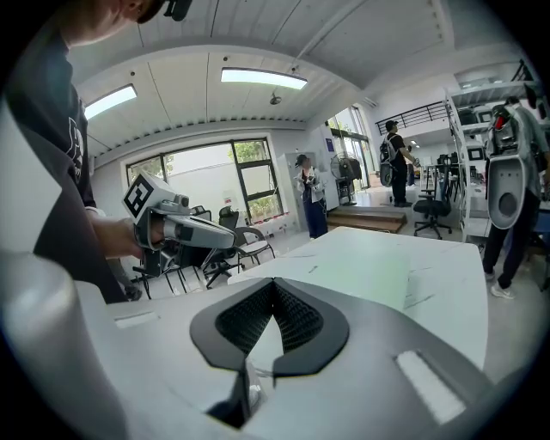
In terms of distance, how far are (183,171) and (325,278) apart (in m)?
3.429

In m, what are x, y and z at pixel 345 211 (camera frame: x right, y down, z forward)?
(1.702, -0.089, 2.928)

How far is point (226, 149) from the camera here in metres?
2.916

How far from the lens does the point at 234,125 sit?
8.291ft

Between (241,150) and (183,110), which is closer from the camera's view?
(183,110)

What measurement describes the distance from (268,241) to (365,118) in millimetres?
7111

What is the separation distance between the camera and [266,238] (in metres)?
3.054

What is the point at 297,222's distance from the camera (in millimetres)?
3039

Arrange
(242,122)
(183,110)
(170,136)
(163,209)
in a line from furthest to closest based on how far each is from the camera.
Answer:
(242,122) > (170,136) > (183,110) > (163,209)

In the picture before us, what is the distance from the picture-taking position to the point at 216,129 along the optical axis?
93.81 inches

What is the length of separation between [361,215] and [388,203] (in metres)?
0.917

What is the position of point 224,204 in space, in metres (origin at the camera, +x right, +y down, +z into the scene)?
(-1.030, -0.232, 2.536)

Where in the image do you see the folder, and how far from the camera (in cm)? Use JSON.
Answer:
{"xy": [365, 266], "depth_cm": 36.6}

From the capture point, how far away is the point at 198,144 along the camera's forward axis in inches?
103.11

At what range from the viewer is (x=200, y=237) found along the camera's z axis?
169 mm

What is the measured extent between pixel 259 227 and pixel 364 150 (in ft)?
19.254

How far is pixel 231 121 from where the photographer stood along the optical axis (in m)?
2.493

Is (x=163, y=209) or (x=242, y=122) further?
(x=242, y=122)
